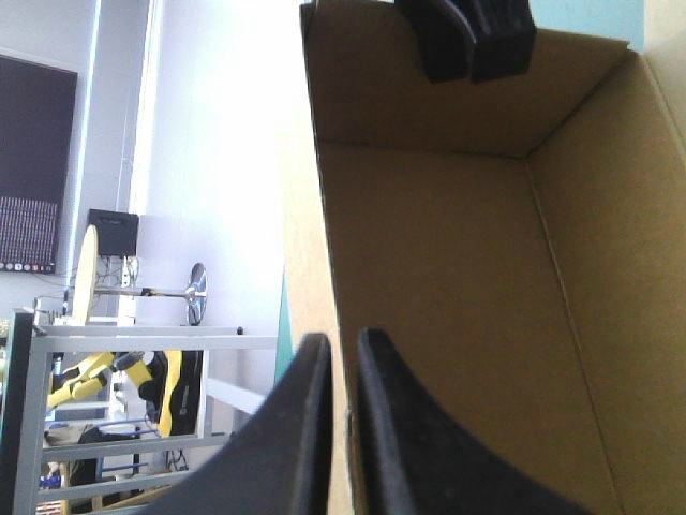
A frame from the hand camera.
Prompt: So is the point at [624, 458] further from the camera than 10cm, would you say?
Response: Yes.

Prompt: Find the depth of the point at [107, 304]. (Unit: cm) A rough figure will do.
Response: 408cm.

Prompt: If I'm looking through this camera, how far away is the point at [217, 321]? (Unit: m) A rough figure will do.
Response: 2.73m.

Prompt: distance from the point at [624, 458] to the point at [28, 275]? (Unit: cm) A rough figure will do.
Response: 465cm.

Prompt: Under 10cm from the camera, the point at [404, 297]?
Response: No.

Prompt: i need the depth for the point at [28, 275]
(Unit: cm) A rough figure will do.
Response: 414cm.

